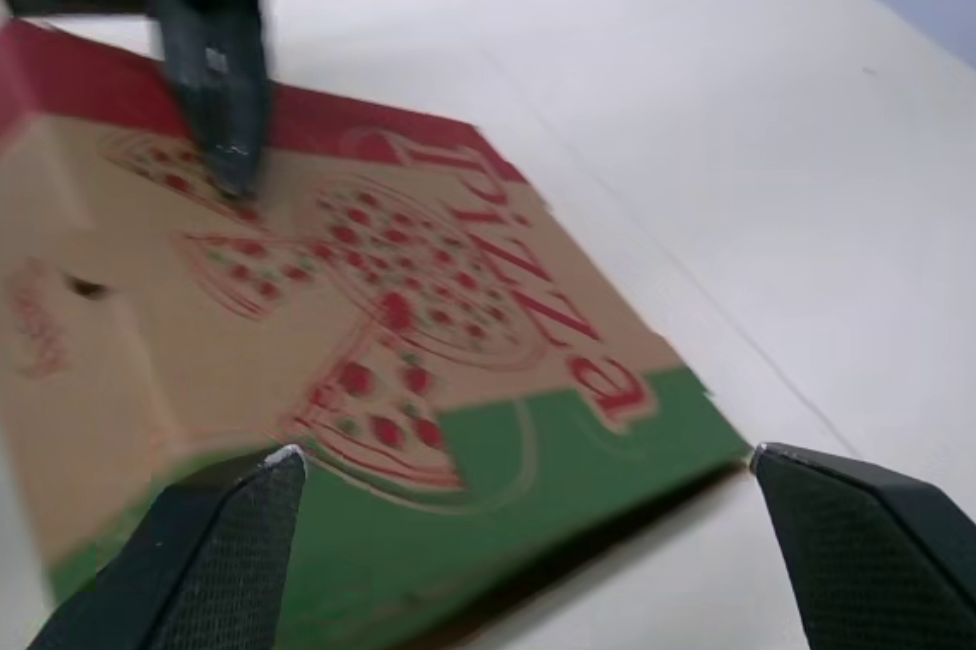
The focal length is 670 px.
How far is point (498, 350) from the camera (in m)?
0.225
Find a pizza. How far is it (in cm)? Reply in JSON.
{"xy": [249, 271], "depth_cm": 18.8}
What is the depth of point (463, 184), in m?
0.295
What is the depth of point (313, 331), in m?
0.185
